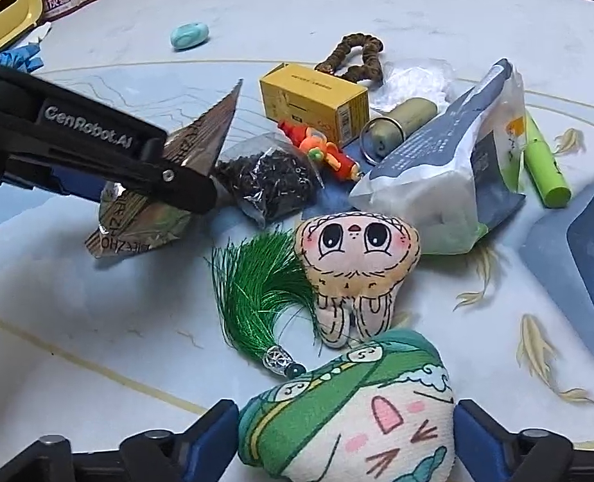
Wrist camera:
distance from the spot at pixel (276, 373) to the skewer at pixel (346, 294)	no skewer visible
farther from camera (the spot at pixel (370, 389) vs the spot at pixel (128, 144))	the spot at pixel (128, 144)
distance camera to the green tube at pixel (544, 169)	240 mm
the green tassel camera distance	213 mm
straight-line distance the spot at pixel (463, 152) to the table at pixel (30, 355)	230 mm
